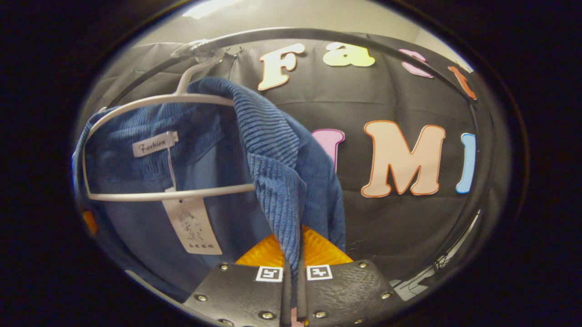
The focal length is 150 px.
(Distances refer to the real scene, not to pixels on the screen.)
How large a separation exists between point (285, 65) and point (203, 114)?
69.3 centimetres

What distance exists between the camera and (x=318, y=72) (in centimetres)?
49.0

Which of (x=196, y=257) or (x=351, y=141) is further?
(x=351, y=141)

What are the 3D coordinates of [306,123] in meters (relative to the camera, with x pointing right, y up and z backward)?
(0.056, 0.184, -0.510)

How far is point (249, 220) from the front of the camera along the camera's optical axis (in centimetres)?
12.5

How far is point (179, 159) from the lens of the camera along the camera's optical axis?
0.332 feet

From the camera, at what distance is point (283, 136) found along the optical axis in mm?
120

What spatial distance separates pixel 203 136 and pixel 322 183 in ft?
0.445

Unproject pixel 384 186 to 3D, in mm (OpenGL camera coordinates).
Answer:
(326, -79, -431)

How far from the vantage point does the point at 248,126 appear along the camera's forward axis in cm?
9.3

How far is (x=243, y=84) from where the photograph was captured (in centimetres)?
65.8

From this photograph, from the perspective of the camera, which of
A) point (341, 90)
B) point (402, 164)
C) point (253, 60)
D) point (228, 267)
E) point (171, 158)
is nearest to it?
point (228, 267)

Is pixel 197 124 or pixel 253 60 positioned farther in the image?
pixel 253 60

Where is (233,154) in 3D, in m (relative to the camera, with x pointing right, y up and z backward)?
(-0.052, 0.013, -0.122)

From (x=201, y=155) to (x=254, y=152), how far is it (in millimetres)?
57

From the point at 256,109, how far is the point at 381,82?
56.9cm

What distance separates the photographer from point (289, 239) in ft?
0.322

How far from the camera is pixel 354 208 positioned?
48.0cm

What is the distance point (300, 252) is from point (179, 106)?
17.1cm

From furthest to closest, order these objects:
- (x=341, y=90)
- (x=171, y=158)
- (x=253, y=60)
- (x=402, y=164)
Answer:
1. (x=253, y=60)
2. (x=341, y=90)
3. (x=402, y=164)
4. (x=171, y=158)

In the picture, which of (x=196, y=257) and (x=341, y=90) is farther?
(x=341, y=90)

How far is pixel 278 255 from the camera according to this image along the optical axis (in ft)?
0.272

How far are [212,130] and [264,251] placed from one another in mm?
120
